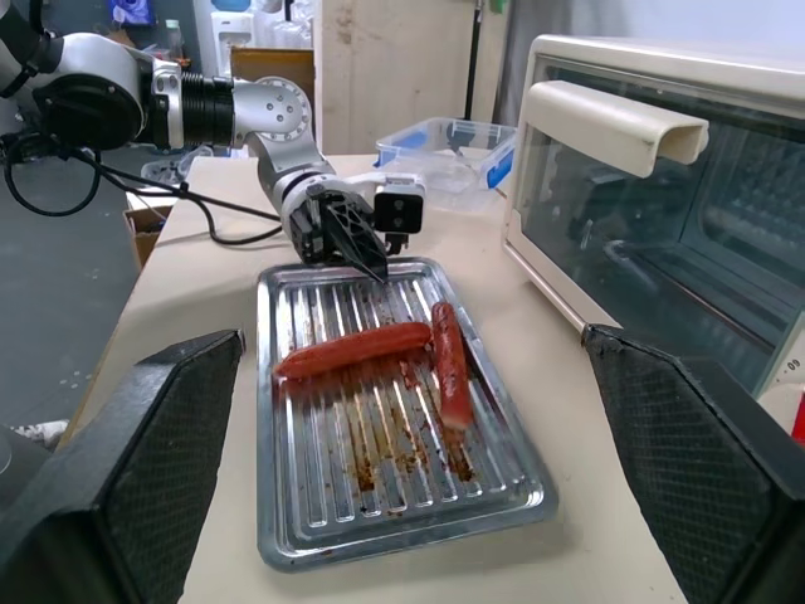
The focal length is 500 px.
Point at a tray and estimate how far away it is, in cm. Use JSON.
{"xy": [361, 478], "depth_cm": 26.4}
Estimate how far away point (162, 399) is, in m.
0.067
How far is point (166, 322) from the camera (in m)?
0.372
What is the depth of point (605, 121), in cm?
27.8
